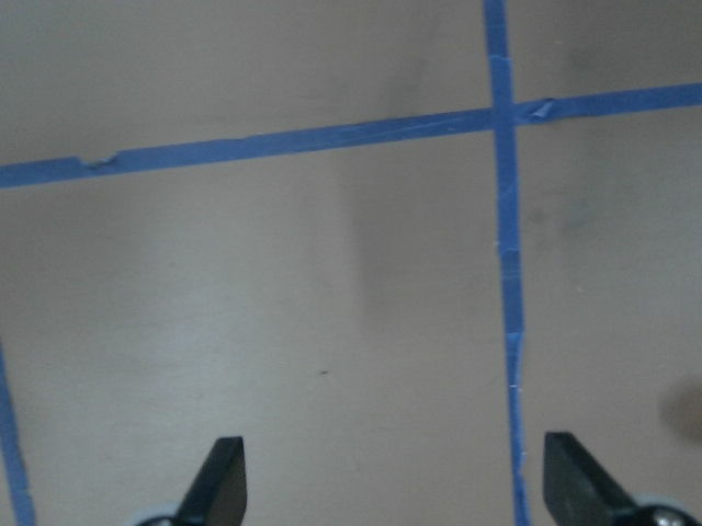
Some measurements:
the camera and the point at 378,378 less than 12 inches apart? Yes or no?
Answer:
yes
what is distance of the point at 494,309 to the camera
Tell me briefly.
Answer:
9.5 inches or so.
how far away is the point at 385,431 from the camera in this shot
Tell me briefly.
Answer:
I'd say 9.7 inches.
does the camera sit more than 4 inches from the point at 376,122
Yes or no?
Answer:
yes
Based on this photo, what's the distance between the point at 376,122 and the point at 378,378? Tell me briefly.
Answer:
Looks like 4.7 inches.
